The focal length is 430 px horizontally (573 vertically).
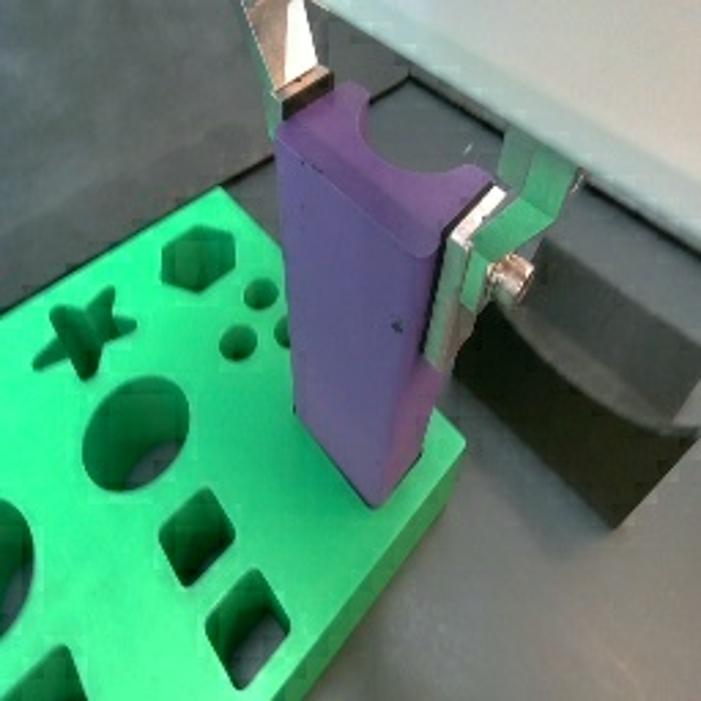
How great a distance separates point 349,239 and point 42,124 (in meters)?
0.34

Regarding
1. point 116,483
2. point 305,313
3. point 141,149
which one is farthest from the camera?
point 141,149

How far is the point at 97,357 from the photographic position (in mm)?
282

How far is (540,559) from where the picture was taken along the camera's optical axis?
0.780 ft

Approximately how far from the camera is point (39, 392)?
229 millimetres

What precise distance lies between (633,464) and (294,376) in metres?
0.18

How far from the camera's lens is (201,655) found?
16.7 centimetres

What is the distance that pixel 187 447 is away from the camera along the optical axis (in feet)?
0.70

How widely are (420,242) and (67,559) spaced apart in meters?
0.18

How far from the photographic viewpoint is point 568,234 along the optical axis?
385 millimetres

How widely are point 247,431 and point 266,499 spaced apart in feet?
0.10

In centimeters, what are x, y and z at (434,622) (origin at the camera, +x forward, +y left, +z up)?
(22.1, -4.8, -10.5)

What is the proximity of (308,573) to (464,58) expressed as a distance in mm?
159

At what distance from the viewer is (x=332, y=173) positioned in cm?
12.0

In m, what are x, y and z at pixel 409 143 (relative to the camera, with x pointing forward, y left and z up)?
(0.454, -0.071, 0.167)

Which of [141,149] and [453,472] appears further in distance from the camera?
[141,149]

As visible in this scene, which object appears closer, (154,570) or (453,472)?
(154,570)

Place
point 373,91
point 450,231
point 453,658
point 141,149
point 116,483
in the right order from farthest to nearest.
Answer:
point 373,91 → point 141,149 → point 116,483 → point 453,658 → point 450,231

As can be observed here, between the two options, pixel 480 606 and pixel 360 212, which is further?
pixel 480 606

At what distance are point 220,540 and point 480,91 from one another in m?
0.21

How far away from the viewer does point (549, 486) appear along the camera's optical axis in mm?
260

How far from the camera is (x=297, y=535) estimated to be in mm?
192

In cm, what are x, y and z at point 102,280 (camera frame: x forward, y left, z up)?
(27.2, 15.3, 3.5)
